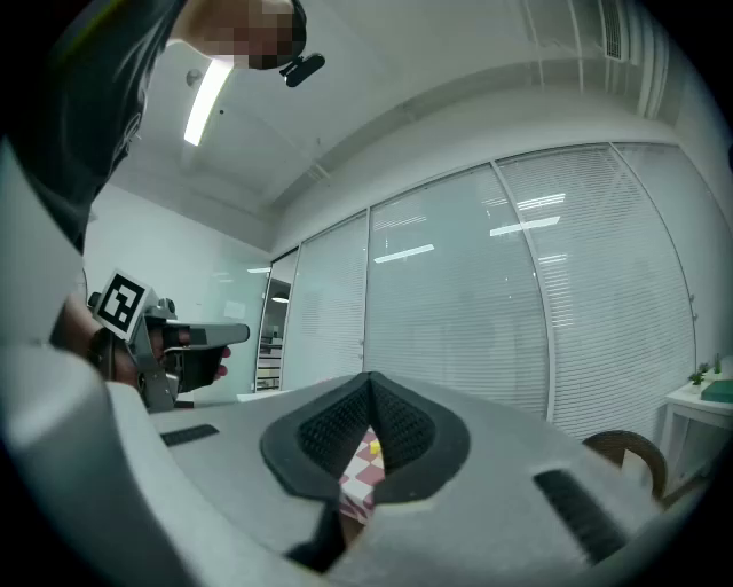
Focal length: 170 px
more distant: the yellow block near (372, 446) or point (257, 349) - point (257, 349)
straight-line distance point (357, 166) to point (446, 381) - 92.0in
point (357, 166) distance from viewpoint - 73.8in
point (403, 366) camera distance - 38.7in
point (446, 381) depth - 32.3in
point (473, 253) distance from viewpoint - 35.5in
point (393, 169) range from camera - 58.3in
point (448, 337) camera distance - 34.6in
